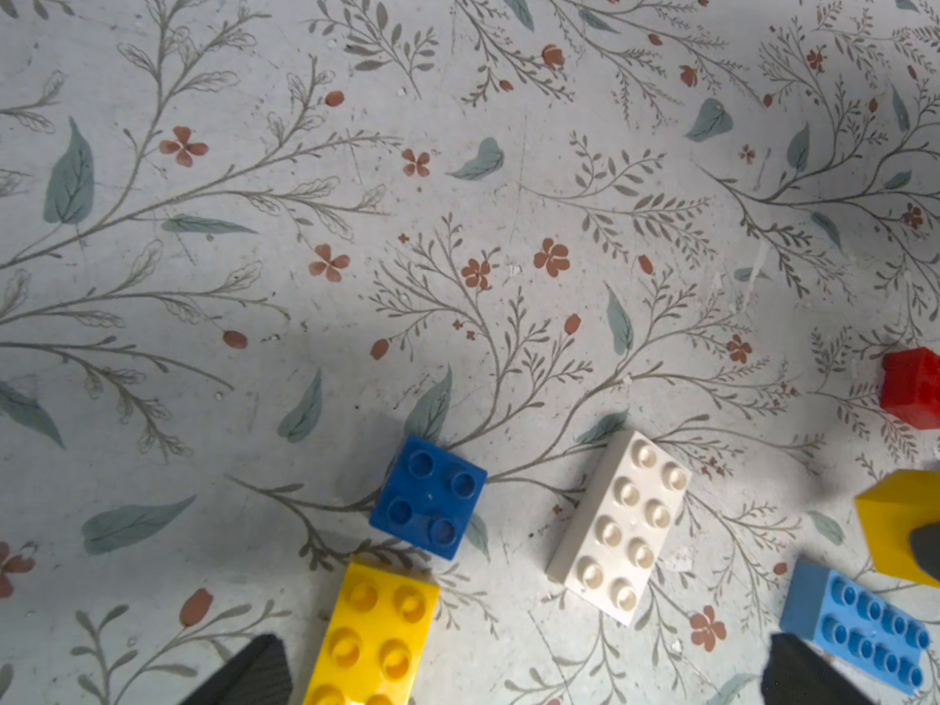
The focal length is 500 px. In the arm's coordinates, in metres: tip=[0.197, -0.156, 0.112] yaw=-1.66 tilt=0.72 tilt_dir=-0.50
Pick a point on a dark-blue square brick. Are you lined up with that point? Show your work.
Dark-blue square brick: pixel (426, 495)
Spot straight below the gripper: (433, 568)
Offset right in the image: about -0.006 m
Offset up in the image: about 0.027 m
Image right, in the arm's axes = (cos(yaw), sin(yaw)) = (cos(-1.66), sin(-1.66)) = (-0.089, -0.996)
Image up, in the arm's axes = (-sin(yaw), cos(yaw)) = (0.996, -0.089)
Move = offset right * image right + offset up * image up = -0.006 * (-0.089, -0.996) + 0.027 * (0.996, -0.089) = (0.027, 0.004) m
Target = tip + move = (0.197, -0.156) + (0.027, 0.004) = (0.224, -0.152) m
Distance to move = sqrt(0.027^2 + 0.004^2) = 0.027 m
Lined up (within 0.02 m)? 0.027 >= 0.02, so no
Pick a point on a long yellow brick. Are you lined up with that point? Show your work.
Long yellow brick: pixel (359, 684)
Spot straight below the gripper: (433, 568)
Offset right in the image: about -0.025 m
Offset up in the image: about -0.029 m
Image right, in the arm's axes = (cos(yaw), sin(yaw)) = (cos(-1.66), sin(-1.66)) = (-0.089, -0.996)
Image up, in the arm's axes = (-sin(yaw), cos(yaw)) = (0.996, -0.089)
Move = offset right * image right + offset up * image up = -0.025 * (-0.089, -0.996) + (-0.029) * (0.996, -0.089) = (-0.027, 0.027) m
Target = tip + move = (0.197, -0.156) + (-0.027, 0.027) = (0.170, -0.129) m
Distance to move = sqrt((-0.027)^2 + 0.027^2) = 0.038 m
Lined up (within 0.02 m)? 0.038 >= 0.02, so no
